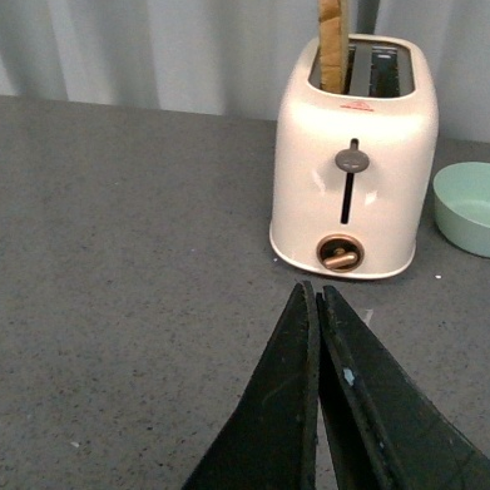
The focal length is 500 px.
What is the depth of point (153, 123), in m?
0.723
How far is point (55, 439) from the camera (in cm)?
32.1
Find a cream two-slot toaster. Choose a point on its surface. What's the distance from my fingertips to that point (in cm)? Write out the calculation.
Where the fingertips would meet: at (310, 301), depth ~ 10.2 cm
Cream two-slot toaster: at (355, 151), depth ~ 35.1 cm
Forward = object depth - fingertip depth = 35.1 - 10.2 = 24.9 cm
Right of the fingertips ~ 5.3 cm
Down from the fingertips ~ -5.3 cm
Straight-line distance = sqrt(forward**2 + right**2 + down**2) = sqrt(24.9**2 + 5.3**2 + (-5.3)**2) = 26.0 cm
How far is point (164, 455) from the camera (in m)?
0.313
